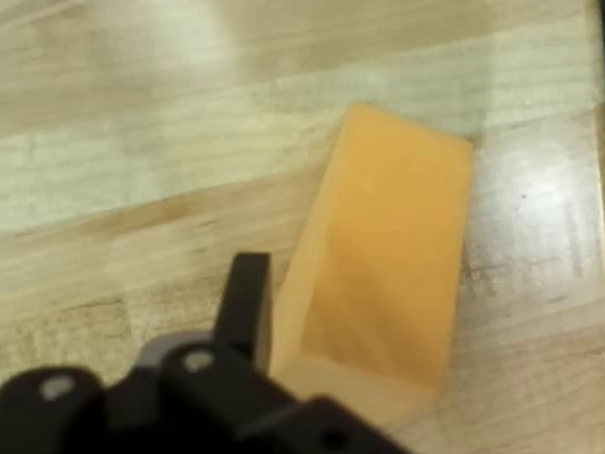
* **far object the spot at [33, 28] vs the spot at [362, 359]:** The spot at [33, 28].
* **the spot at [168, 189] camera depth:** 22 cm.
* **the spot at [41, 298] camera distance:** 23 cm.
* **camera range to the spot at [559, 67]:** 22 cm.
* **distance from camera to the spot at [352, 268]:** 19 cm.
